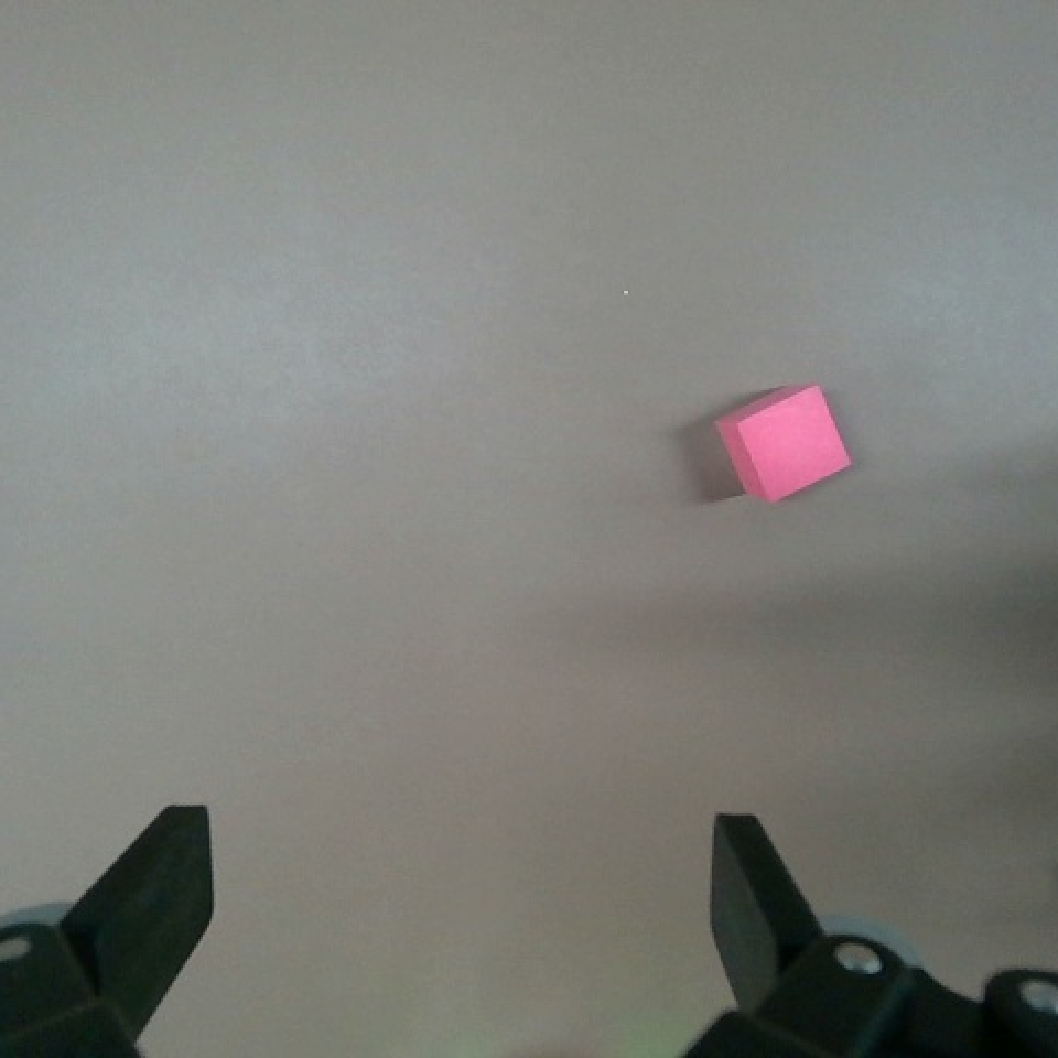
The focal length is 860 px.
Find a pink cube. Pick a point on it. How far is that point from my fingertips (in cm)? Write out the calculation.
Where the fingertips would meet: pixel (462, 861), depth ≈ 16.4 cm
Pink cube: pixel (785, 446), depth ≈ 56.5 cm
Ahead = object depth - fingertip depth = 56.5 - 16.4 = 40.1 cm
Right of the fingertips ≈ 18.9 cm
Down from the fingertips ≈ -12.3 cm
Total distance = √(ahead² + right² + down²) = √(40.1² + 18.9² + (-12.3)²) = 46.0 cm
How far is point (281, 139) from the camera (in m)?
0.59
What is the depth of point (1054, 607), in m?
0.64
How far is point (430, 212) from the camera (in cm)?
60.1
